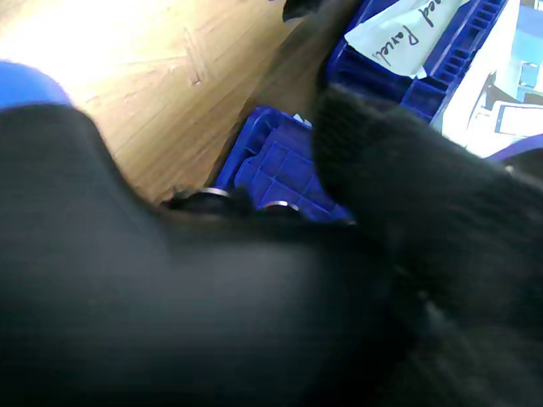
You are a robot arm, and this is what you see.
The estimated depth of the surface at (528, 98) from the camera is 71cm.
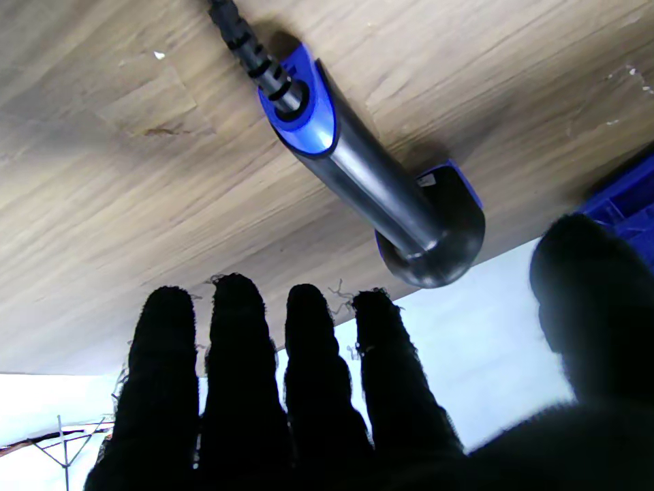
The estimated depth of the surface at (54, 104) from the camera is 13cm.
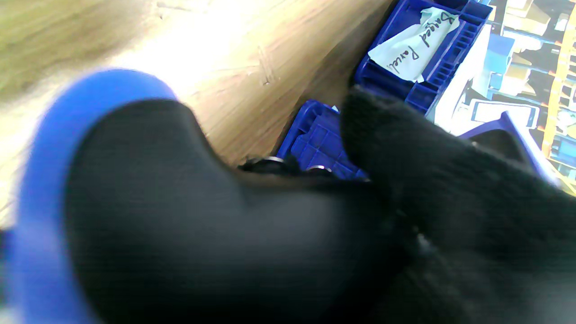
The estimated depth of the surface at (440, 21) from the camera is 39cm.
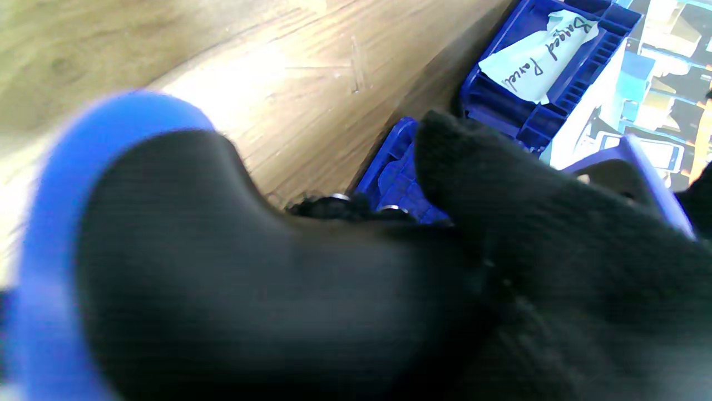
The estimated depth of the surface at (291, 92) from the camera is 20cm.
